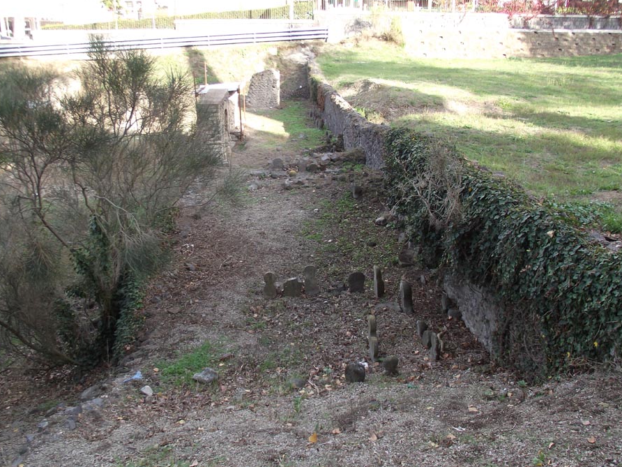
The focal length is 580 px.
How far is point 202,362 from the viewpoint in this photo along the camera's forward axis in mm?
7682

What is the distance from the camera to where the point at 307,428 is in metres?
5.55

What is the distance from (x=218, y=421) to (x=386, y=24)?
80.3 ft

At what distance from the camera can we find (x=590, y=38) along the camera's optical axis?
2757 centimetres

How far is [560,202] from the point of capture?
7535 millimetres

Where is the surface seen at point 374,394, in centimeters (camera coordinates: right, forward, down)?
(68, 618, 170)

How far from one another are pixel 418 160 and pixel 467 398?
423cm

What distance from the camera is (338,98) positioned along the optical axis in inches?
679

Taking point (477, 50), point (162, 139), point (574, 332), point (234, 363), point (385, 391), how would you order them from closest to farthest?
1. point (574, 332)
2. point (385, 391)
3. point (234, 363)
4. point (162, 139)
5. point (477, 50)

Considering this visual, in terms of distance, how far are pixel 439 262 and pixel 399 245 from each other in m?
2.25

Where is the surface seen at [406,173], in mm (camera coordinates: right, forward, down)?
(1512, 9175, -945)

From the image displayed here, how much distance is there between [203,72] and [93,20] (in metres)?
14.8

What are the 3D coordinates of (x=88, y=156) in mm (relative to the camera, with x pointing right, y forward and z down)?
(-3038, 8044, -1057)

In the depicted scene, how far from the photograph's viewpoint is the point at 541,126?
41.4 feet

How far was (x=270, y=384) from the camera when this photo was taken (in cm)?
708

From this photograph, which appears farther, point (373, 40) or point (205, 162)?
point (373, 40)

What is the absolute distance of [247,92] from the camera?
23.6m

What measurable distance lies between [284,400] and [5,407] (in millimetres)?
4168

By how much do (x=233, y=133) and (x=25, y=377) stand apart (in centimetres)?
1059

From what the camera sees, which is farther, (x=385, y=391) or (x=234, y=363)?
(x=234, y=363)

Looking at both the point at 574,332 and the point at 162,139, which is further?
the point at 162,139

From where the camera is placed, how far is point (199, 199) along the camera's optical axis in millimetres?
12429

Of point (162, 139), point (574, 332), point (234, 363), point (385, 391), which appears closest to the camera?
point (574, 332)
